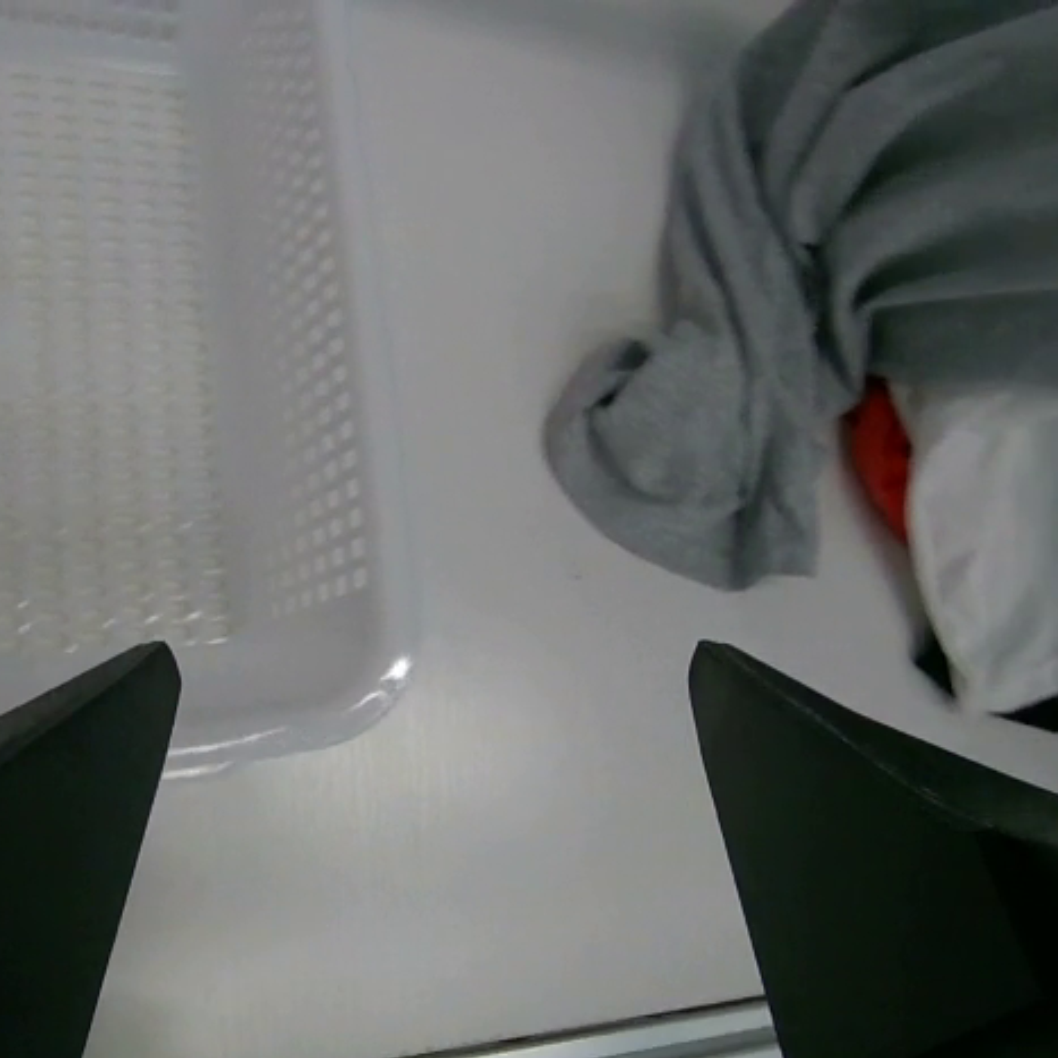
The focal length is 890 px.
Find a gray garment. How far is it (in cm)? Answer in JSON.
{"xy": [916, 191], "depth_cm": 44.0}
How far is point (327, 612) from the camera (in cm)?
31.6
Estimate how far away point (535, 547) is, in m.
0.425
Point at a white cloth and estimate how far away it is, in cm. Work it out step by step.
Pixel: (1016, 542)
Endpoints: (1006, 391), (1012, 710)
Apparent size = √((1012 - 1006)² + (710 - 391)²) = 319 px
Real size ≈ 17.3 cm
Depth = focal length · real size / apparent size = 890 · 17.3 / 319 = 48.3 cm
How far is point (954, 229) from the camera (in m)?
0.431
